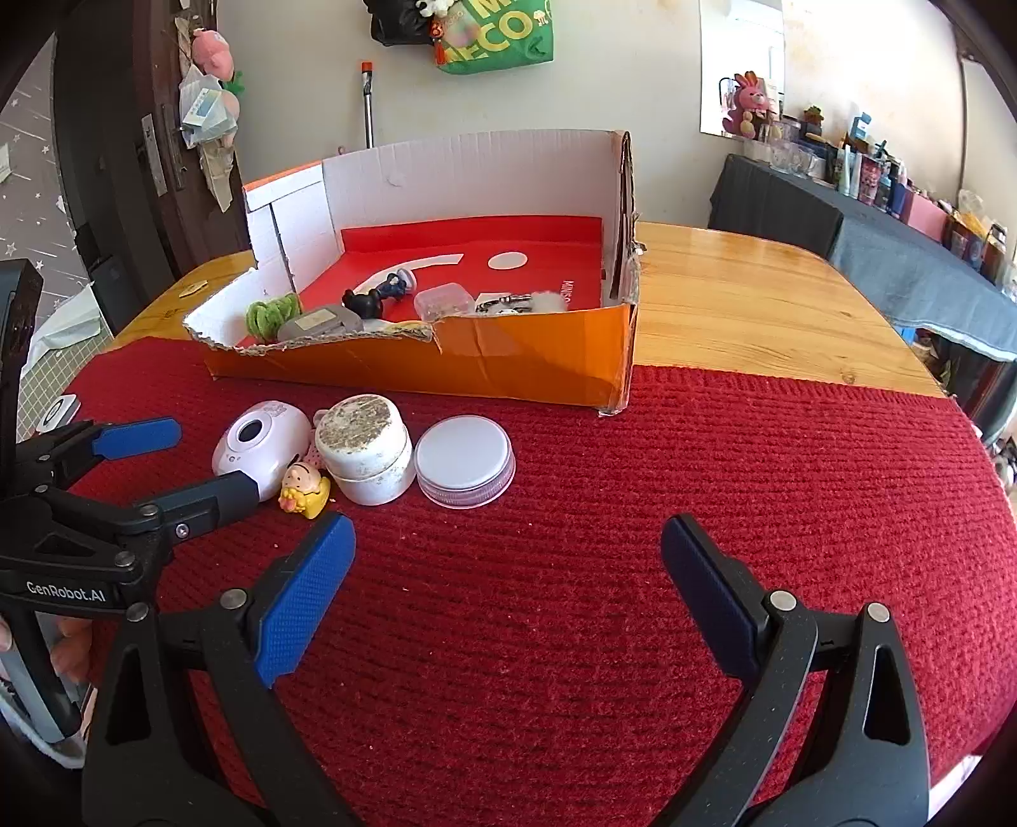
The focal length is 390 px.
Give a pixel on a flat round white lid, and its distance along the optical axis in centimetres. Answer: (464,462), 13.4 cm
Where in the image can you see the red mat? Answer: (700,458)
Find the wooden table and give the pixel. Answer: (750,306)
